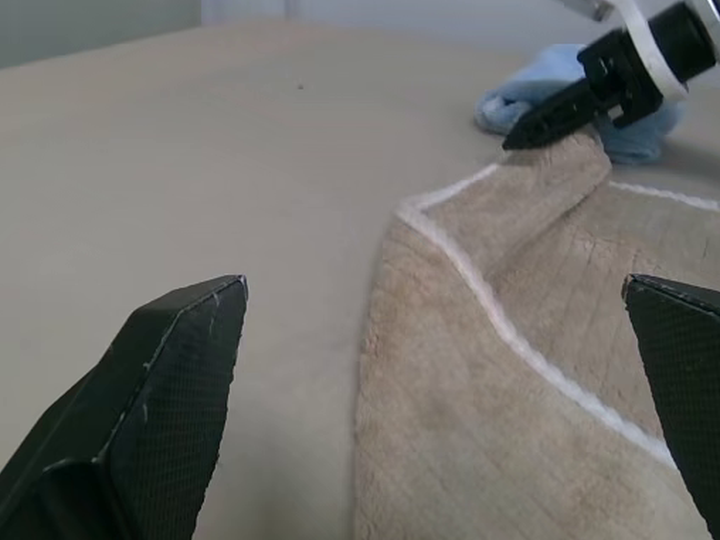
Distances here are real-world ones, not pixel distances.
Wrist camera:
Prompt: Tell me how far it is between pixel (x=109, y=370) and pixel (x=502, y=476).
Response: around 15.1 cm

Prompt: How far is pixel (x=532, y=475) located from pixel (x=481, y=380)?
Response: around 4.4 cm

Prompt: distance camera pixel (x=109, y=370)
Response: around 6.8 cm

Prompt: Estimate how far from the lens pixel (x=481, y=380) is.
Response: around 22.1 cm

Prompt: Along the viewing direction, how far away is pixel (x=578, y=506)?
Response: around 17.7 cm

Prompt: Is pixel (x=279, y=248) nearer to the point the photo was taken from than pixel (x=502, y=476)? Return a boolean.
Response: false

